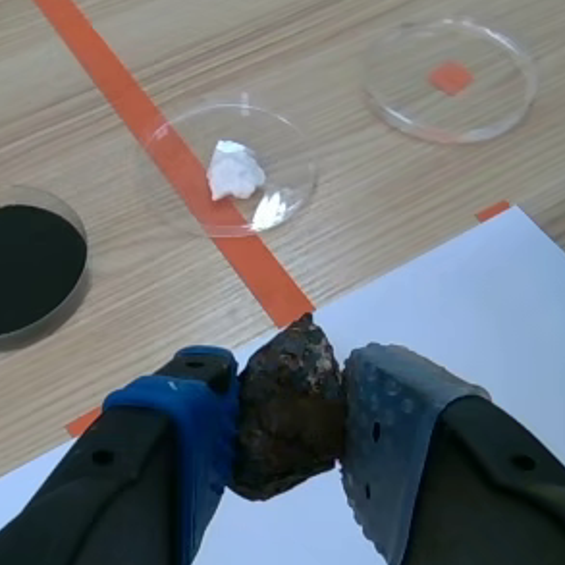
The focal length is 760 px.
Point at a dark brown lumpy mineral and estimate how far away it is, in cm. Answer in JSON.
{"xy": [290, 421], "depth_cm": 14.7}
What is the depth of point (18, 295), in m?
0.339
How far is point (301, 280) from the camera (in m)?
0.344
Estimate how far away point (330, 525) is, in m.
0.288
